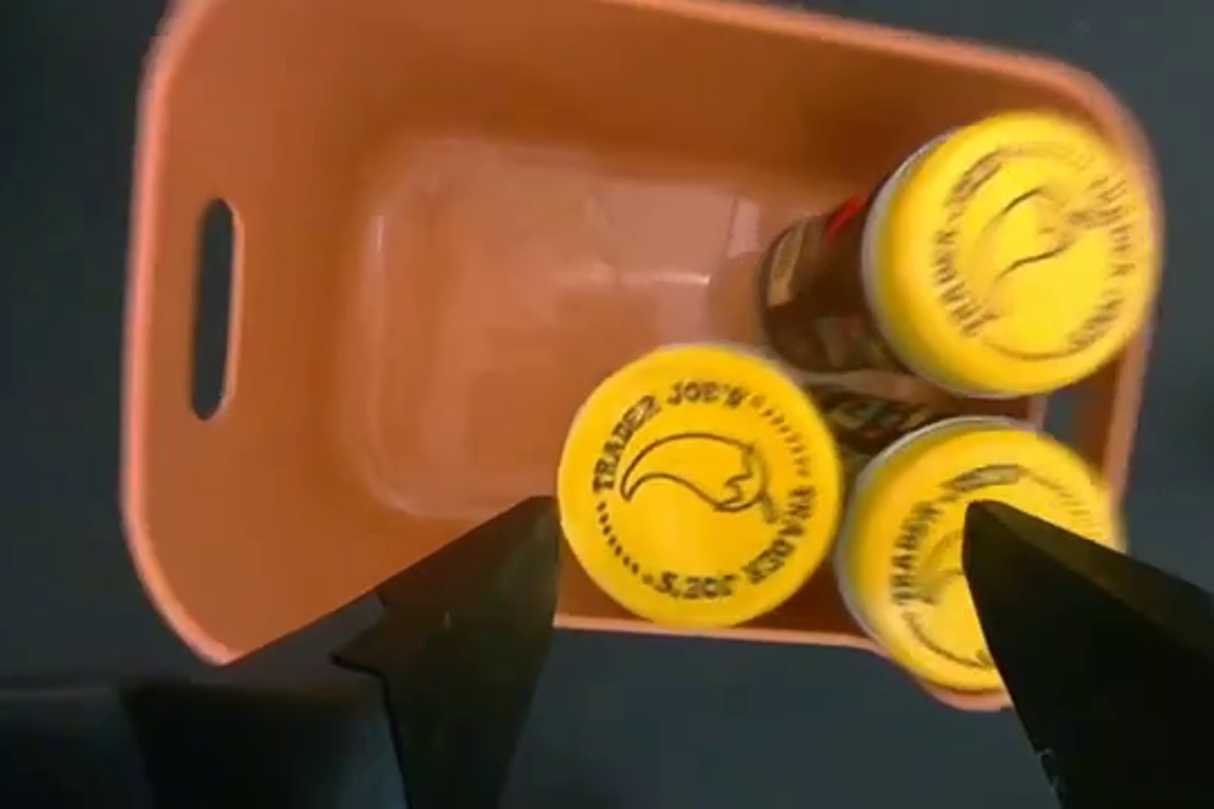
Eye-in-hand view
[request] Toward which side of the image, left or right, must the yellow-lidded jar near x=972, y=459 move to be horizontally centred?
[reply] Left.
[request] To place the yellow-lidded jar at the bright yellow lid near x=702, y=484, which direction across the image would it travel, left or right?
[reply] Left.
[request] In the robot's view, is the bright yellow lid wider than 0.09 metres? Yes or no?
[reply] No.
